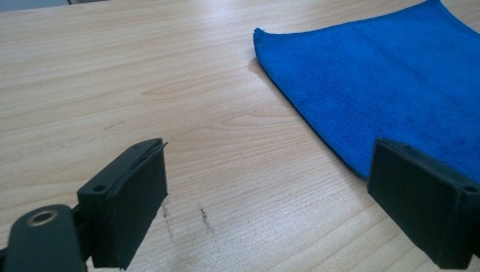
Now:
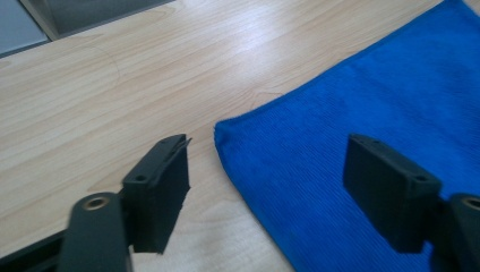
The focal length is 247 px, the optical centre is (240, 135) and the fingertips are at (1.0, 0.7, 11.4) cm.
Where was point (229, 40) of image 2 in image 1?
[261, 18]
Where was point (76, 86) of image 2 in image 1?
[136, 30]
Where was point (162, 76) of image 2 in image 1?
[205, 33]
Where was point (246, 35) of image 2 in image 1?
[275, 18]
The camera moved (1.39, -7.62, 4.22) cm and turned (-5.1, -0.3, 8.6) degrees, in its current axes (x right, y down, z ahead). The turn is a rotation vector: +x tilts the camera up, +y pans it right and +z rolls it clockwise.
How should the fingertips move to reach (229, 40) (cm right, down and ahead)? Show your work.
In image 1: (261, 18)
Lens distortion: small
Corrected for the turn = (261, 18) rotated by (5.1, 0.3, -8.6) degrees = (243, -12)
Disparity in y = -12 - 40 = -52 px
Pixels from centre = -12 - 135 = -147 px
Depth = (focal length * move down - pixels from centre * move ahead) / disparity = (247 * (-7.62) - (-147) * 4.22) / (-52) = (-1882.14 - (-620.34)) / (-52) = -1261.8 / (-52) = 24.3 cm
Right of the camera = (x - centre x) * depth / focal length = (229 - 240) * 24.3 / 247 = -1.1 cm
Down from the camera = (y - centre y) * depth / focal length = (40 - 135) * 24.3 / 247 = -9.3 cm
From the fingertips = (right, down, depth) - fingertips = (-1.1, -9.3, 24.3) - (1.0, 0.7, 11.4) = (-2.1, -10.0, 12.9) cm
Would closing now pinch that exact spot? no
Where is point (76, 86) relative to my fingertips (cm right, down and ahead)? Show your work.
In image 1: (136, 30)
Lens distortion: small
Corrected for the turn = (136, 30) rotated by (5.1, 0.3, -8.6) degrees = (117, 21)
Disparity in y = 21 - 86 = -65 px
Pixels from centre = 21 - 135 = -114 px
Depth = (focal length * move down - pixels from centre * move ahead) / disparity = (247 * (-7.62) - (-114) * 4.22) / (-65) = (-1882.14 - (-481.08)) / (-65) = -1401.06 / (-65) = 21.6 cm
Right of the camera: about -14.6 cm
Down from the camera: about -4.3 cm
From the fingertips = (right, down, depth) - fingertips = (-14.6, -4.3, 21.6) - (1.0, 0.7, 11.4) = (-15.6, -5.0, 10.2) cm
Would closing now pinch that exact spot? no
